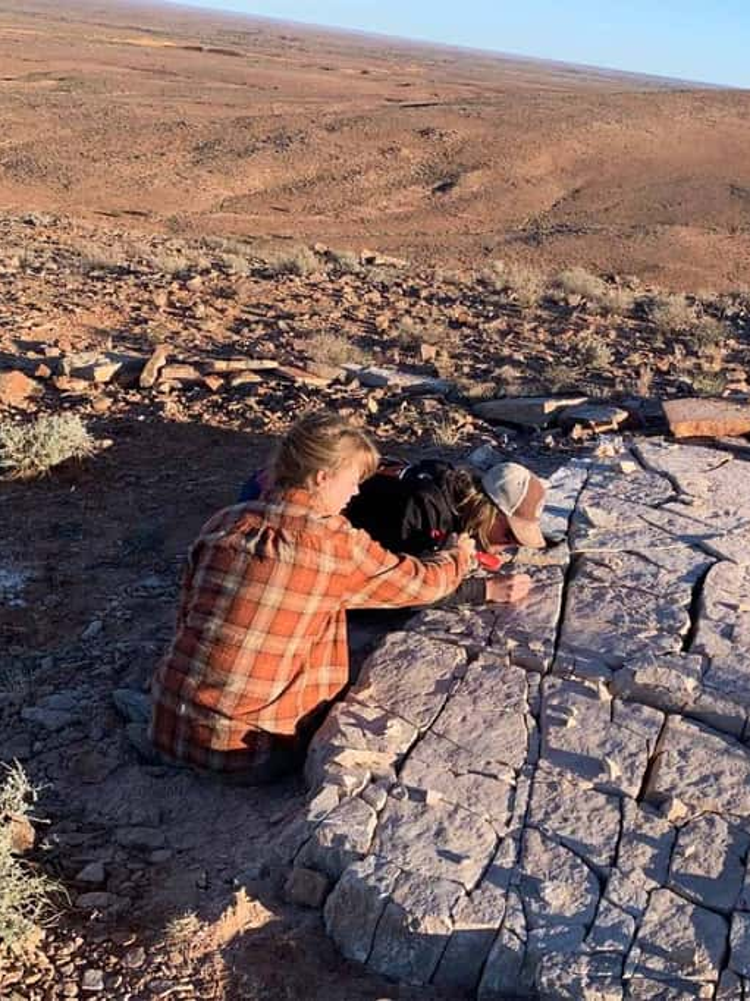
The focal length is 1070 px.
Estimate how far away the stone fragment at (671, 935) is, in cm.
292.6
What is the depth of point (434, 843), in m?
3.211
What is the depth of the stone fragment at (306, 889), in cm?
315.2
